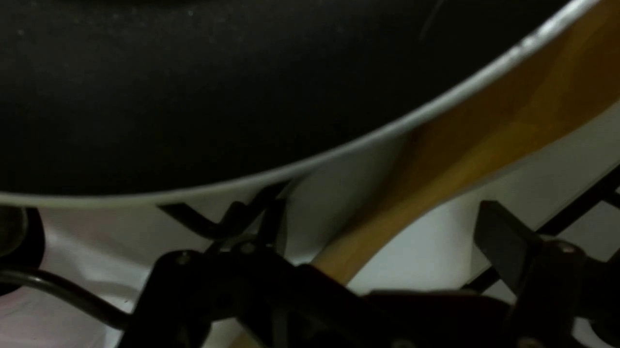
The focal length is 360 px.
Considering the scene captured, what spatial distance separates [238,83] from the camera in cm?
8.8

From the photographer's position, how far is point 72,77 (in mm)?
91

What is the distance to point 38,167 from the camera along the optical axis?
2.92 inches

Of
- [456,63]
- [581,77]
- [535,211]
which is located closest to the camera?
[456,63]

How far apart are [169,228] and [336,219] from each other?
0.270 ft

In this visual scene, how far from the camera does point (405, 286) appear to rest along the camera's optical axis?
17.7cm

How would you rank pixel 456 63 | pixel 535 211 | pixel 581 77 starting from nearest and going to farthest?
1. pixel 456 63
2. pixel 581 77
3. pixel 535 211

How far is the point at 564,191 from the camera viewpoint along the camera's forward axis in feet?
0.530

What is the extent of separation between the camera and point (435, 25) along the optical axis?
0.257ft

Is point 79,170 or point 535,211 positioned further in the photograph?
point 535,211

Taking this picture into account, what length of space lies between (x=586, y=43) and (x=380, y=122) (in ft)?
0.340

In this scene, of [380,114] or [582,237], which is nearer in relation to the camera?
[380,114]

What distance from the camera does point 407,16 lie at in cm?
8.3

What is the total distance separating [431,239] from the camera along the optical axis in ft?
0.551

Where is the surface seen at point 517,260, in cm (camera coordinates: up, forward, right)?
(-3.1, 13.0, 7.5)

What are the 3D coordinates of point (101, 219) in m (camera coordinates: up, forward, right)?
(-0.022, 0.174, -0.103)

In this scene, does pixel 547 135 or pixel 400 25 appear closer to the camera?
pixel 400 25

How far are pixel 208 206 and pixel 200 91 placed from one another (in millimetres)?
82

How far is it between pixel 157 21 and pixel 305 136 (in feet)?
0.191

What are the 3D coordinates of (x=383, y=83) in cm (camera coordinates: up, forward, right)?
(2.0, 7.6, 1.5)

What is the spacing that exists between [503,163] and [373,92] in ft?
0.300

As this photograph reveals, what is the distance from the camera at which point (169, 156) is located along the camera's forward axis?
0.253 feet

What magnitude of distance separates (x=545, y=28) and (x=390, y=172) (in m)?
0.096
